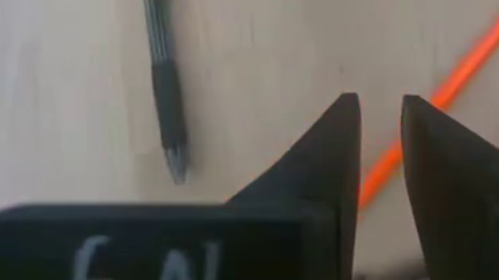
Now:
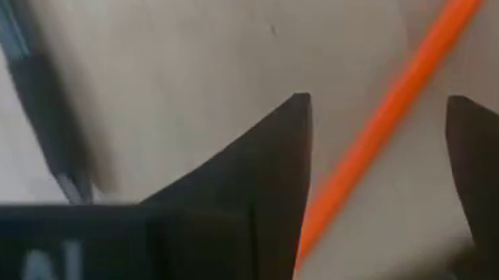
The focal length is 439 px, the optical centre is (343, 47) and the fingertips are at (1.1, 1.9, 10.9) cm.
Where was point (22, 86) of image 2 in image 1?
[157, 80]
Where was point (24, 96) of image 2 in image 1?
[157, 86]
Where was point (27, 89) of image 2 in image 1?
[159, 82]
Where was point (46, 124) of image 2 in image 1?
[167, 108]
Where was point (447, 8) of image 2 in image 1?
[459, 69]
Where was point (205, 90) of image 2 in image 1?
[285, 104]
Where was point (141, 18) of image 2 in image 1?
[249, 50]
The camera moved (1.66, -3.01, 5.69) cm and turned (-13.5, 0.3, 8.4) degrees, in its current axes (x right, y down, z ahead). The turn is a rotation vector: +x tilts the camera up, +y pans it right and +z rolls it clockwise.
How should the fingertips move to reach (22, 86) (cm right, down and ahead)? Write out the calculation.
Match in image 1: (157, 80)
Lens distortion: small
Corrected for the turn = (157, 80) rotated by (13.5, -0.3, -8.4) degrees = (153, 4)
Disparity in x = 153 - 22 = 131 px
Pixels from centre = 153 - 343 = -190 px
Depth = (focal length · move right - pixels from centre · move ahead) / disparity = (439 · 1.66 - (-190) · 5.69) / 131 = (728.74 - (-1081.1)) / 131 = 1809.84 / 131 = 13.8 cm
Right of the camera ≈ -10.3 cm
Down from the camera ≈ 1.3 cm
Offset = (right, down, depth) - fingertips = (-10.3, 1.3, 13.8) - (1.1, 1.9, 10.9) = (-11.4, -0.6, 2.9) cm
Between the fingers? no
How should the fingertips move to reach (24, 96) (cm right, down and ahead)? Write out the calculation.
Match in image 1: (157, 86)
Lens distortion: small
Corrected for the turn = (157, 86) rotated by (13.5, -0.3, -8.4) degrees = (154, 10)
Disparity in x = 154 - 24 = 130 px
Pixels from centre = 154 - 343 = -189 px
Depth = (focal length · move right - pixels from centre · move ahead) / disparity = (439 · 1.66 - (-189) · 5.69) / 130 = (728.74 - (-1075.41)) / 130 = 1804.15 / 130 = 13.9 cm
Right of the camera = (x - centre x) · depth / focal length = (24 - 343) · 13.9 / 439 = -10.1 cm
Down from the camera = (y - centre y) · depth / focal length = (96 - 47) · 13.9 / 439 = 1.6 cm
Offset = (right, down, depth) - fingertips = (-10.1, 1.6, 13.9) - (1.1, 1.9, 10.9) = (-11.2, -0.3, 3.0) cm
Between the fingers? no
